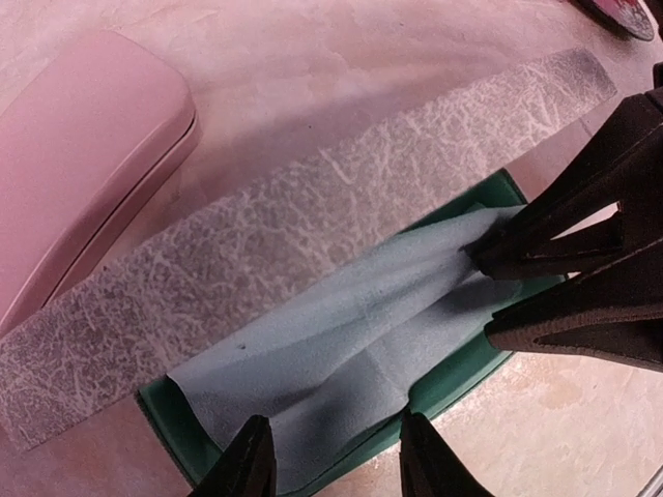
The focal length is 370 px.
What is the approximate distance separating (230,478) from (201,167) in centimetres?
11.0

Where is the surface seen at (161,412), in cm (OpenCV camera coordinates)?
(-5.4, 5.1, 9.8)

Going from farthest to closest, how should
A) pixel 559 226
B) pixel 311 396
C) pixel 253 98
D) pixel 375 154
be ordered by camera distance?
1. pixel 253 98
2. pixel 311 396
3. pixel 559 226
4. pixel 375 154

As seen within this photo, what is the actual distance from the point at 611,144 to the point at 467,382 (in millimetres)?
94

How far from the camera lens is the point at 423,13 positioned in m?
0.173

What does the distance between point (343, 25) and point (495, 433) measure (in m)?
0.203

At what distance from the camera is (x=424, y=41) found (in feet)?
0.549

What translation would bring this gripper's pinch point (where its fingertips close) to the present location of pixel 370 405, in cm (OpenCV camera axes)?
(1.2, 0.2, 2.2)

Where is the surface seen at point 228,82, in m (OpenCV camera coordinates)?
(-0.045, -0.073, 0.144)

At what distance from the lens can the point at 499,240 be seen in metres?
0.112

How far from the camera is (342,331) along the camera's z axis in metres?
0.116

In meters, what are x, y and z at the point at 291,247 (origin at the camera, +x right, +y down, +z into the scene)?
(-0.005, 0.000, 0.048)

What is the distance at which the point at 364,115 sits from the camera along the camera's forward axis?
0.492 ft

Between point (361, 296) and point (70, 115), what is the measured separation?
0.117 m

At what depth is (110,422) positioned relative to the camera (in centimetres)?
10.7

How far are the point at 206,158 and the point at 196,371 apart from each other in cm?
7.9

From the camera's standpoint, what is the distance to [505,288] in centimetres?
13.6

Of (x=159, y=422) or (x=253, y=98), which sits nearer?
(x=159, y=422)

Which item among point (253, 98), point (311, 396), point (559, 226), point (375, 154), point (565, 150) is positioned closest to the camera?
point (375, 154)

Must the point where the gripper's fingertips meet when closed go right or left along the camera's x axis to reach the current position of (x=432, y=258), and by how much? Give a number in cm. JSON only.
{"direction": "right", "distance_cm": 3.2}

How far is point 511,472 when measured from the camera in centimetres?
12.7

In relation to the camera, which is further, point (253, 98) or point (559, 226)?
point (253, 98)

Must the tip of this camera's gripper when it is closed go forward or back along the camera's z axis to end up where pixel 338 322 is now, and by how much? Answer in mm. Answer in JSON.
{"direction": "forward", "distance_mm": 20}

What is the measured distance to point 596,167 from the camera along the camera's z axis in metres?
0.084

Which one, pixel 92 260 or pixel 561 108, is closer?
pixel 561 108

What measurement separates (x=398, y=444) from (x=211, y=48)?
187 mm

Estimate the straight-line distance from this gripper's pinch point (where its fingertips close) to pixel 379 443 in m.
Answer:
0.031
